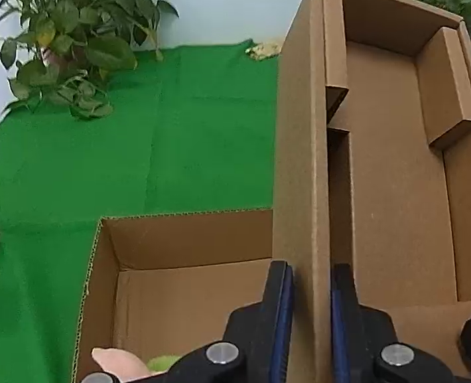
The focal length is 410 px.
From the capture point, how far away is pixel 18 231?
0.513m

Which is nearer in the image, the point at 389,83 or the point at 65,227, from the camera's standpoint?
the point at 389,83

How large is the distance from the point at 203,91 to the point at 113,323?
59.9 cm

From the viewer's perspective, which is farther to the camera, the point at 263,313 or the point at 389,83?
the point at 389,83

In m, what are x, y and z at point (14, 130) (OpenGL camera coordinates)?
(-0.455, 0.115, -0.746)

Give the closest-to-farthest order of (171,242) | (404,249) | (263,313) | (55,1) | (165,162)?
(263,313) < (404,249) < (171,242) < (165,162) < (55,1)

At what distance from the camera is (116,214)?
54.6 cm

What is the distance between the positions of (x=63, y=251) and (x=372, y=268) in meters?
0.434

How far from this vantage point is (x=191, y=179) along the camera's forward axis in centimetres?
61.6

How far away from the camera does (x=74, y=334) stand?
1.267 feet

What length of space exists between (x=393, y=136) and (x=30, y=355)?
0.393 metres

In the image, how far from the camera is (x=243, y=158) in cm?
66.1

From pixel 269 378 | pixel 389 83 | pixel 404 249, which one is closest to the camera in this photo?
pixel 269 378

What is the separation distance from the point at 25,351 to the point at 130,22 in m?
0.817

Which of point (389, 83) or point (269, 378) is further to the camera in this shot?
point (389, 83)

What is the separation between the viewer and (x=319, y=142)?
4.83 inches

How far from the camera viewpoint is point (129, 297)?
16.65 inches

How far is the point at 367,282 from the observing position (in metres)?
0.143

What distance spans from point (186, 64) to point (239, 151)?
17.85 inches

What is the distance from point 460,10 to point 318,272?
3.410 feet

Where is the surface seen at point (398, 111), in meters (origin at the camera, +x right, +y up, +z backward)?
(0.073, 0.036, -0.171)

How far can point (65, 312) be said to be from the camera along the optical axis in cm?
40.9

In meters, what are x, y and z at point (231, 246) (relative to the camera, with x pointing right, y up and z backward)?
(-0.006, -0.062, -0.460)
